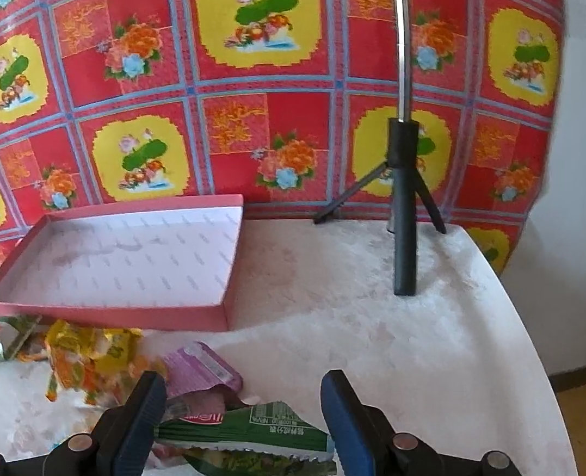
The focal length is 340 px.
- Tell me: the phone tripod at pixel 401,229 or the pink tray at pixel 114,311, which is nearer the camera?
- The pink tray, by the look of it.
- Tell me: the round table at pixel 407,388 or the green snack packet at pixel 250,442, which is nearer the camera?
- The green snack packet, by the look of it.
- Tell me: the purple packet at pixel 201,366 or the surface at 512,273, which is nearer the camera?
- The purple packet at pixel 201,366, by the look of it.
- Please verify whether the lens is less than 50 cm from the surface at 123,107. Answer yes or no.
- yes
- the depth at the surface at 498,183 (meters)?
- Maybe 0.362 m.
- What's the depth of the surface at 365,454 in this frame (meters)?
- About 0.067 m.
